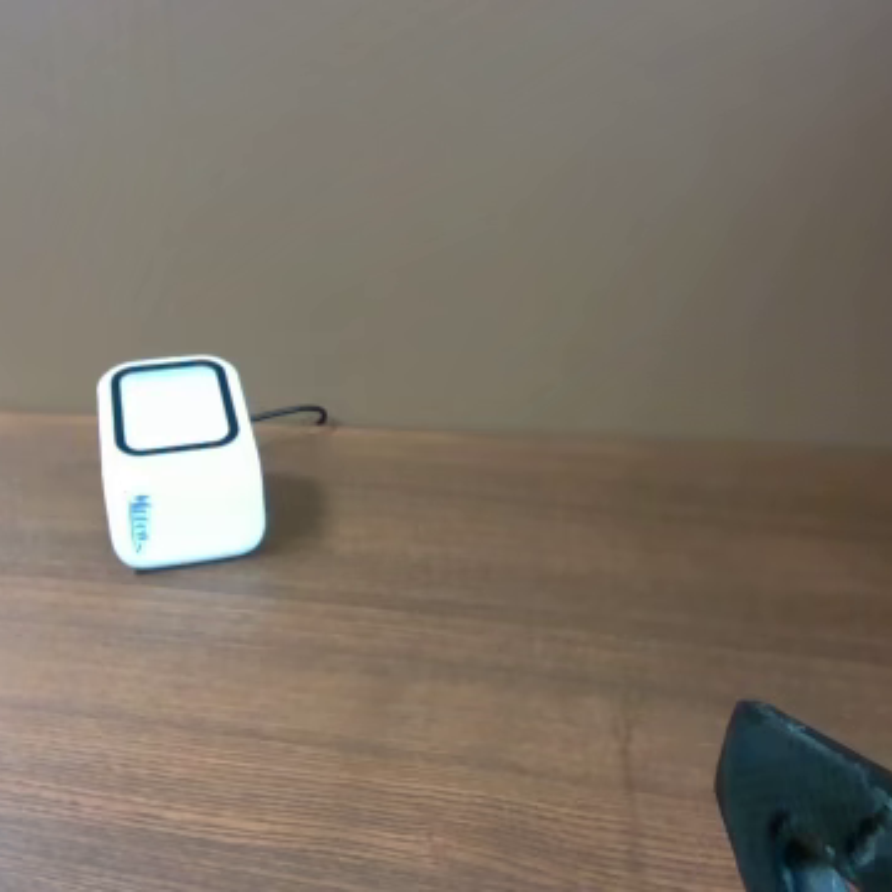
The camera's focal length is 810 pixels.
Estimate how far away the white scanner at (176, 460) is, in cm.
46.3
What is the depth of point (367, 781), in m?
0.33
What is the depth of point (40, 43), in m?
0.56
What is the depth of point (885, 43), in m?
0.49
